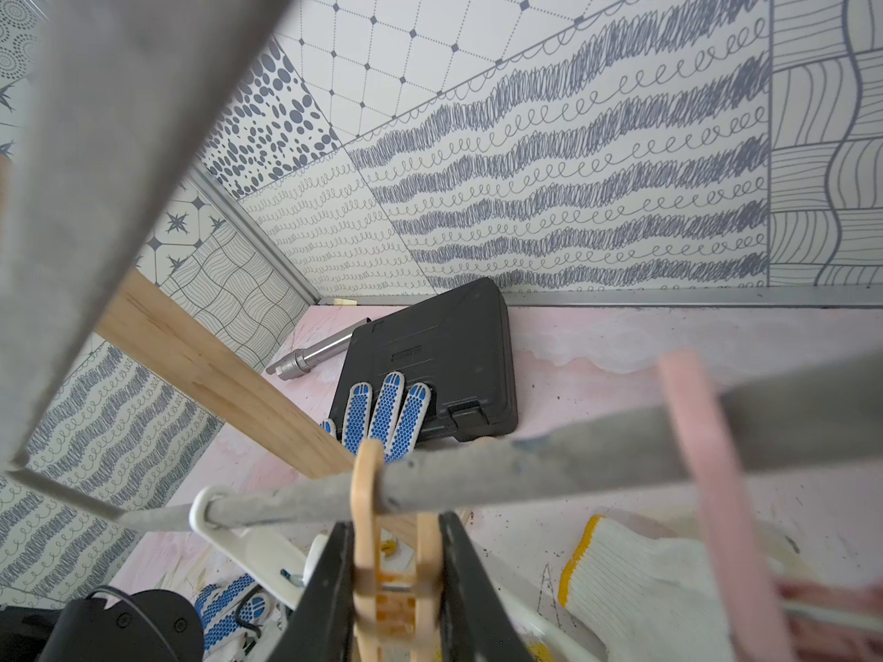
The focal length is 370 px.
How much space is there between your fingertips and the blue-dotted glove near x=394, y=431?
The blue-dotted glove near x=394, y=431 is 32.7 cm away.
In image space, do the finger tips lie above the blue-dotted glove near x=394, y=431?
No.
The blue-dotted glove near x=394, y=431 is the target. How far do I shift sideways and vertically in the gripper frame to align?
Move the gripper 0.1 cm to the right and 19.8 cm down.
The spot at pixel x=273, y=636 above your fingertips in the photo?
No.
